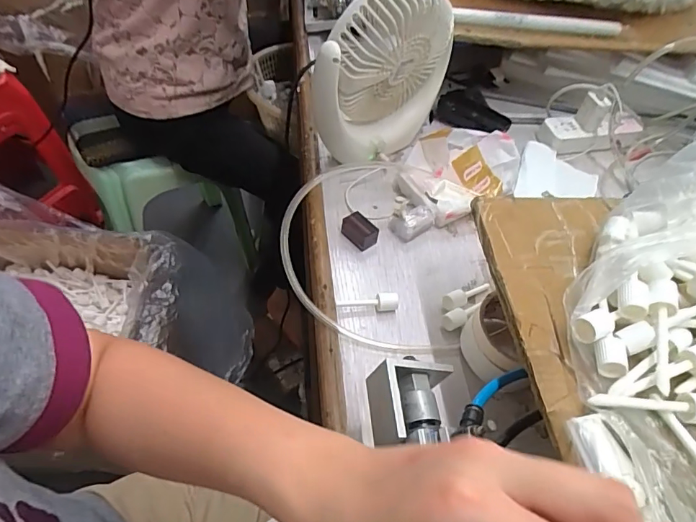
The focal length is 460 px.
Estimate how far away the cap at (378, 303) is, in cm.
48.1
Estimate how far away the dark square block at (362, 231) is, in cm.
53.4
